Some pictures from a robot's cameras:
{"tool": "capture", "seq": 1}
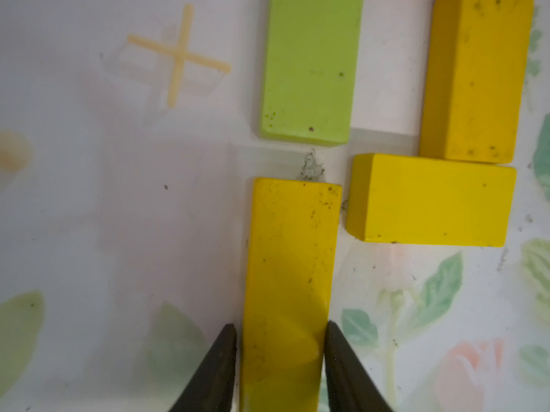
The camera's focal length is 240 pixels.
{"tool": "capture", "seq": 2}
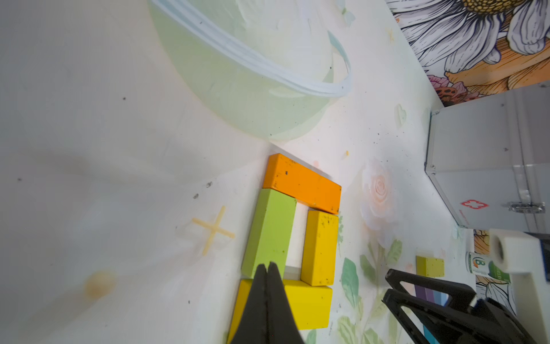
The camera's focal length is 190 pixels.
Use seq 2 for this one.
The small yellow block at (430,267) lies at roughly 32 centimeters from the camera.
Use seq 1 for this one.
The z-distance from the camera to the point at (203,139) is 9 centimeters.
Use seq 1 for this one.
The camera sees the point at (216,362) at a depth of 8 centimeters.
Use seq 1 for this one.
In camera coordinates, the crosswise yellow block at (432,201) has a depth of 9 centimeters.
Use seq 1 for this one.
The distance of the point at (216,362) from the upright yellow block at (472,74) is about 13 centimeters.
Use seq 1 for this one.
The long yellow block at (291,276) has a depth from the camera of 8 centimeters.
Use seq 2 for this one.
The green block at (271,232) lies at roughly 14 centimeters from the camera.
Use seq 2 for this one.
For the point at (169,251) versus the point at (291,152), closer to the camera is the point at (169,251).
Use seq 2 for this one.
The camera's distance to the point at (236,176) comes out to 15 centimeters.
